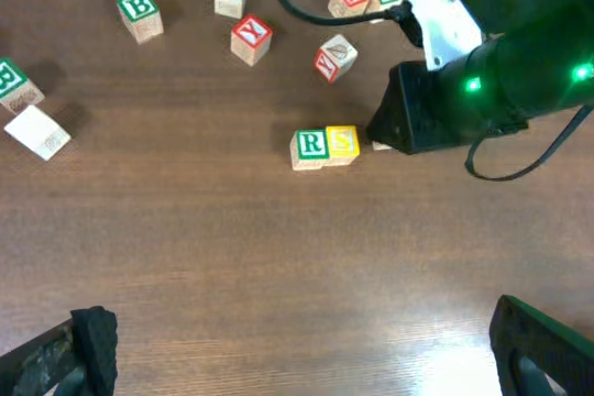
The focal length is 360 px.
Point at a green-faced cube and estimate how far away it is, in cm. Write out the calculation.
Position in the image: (308, 144)
Opposite edges: (290, 150), (329, 150)
Apparent size = 329 - 290 = 39 px
Actual size ≈ 3.7 cm
Distance = focal length * actual size / apparent size = 360 * 3.7 / 39 = 34.2 cm
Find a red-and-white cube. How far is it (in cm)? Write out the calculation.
Position in the image: (252, 34)
Opposite edges: (234, 26), (266, 52)
Apparent size = sqrt((266 - 234)^2 + (52 - 26)^2) = 41 px
Actual size ≈ 3.9 cm
Distance = focal length * actual size / apparent size = 360 * 3.9 / 41 = 34.2 cm
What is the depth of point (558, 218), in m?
0.407
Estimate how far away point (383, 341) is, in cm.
33.9
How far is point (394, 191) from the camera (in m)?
0.377
